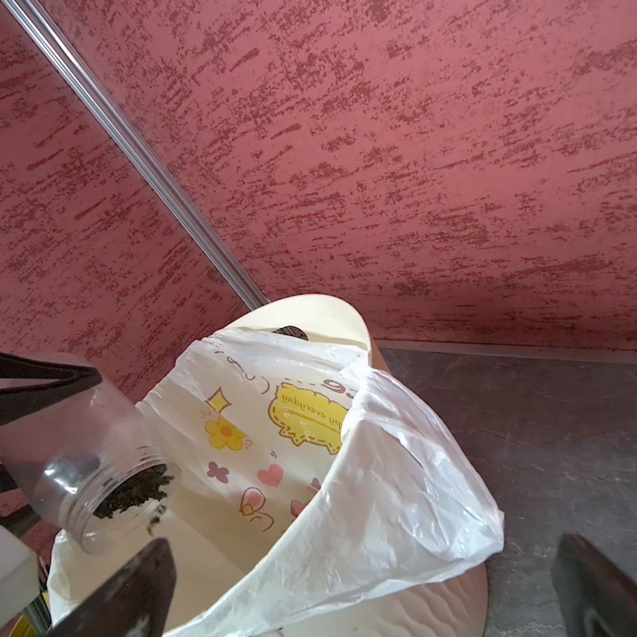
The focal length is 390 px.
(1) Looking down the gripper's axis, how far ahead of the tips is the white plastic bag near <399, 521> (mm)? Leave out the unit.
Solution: 80
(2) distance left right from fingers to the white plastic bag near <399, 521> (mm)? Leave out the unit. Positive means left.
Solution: -19
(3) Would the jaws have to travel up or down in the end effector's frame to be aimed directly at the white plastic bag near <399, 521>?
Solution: down
